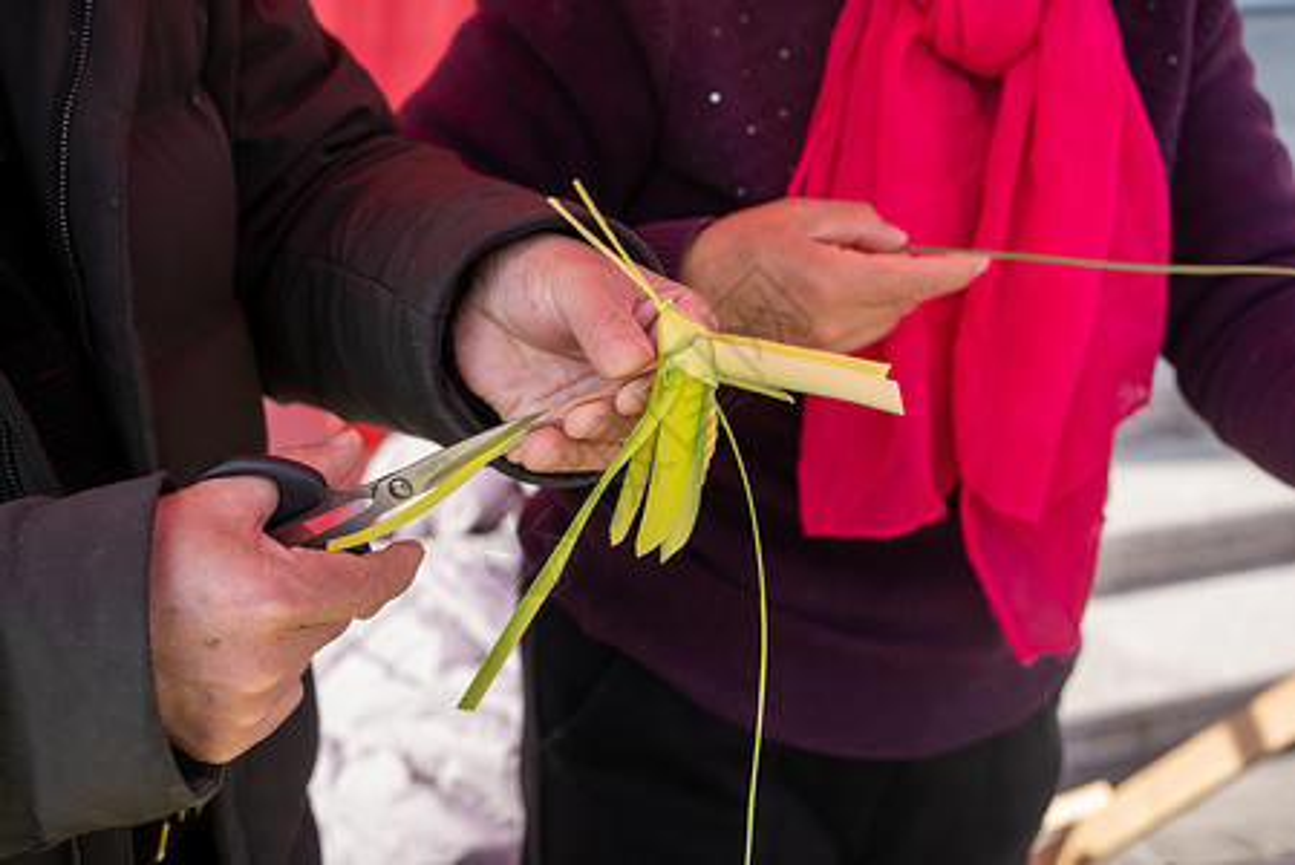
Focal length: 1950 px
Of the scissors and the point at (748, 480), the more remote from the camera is the point at (748, 480).
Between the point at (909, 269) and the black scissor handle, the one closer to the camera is the black scissor handle.
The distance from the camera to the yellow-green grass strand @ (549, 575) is 79.9 cm.
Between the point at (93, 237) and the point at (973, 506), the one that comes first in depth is the point at (93, 237).
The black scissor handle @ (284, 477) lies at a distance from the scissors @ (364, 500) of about 5.0 cm.
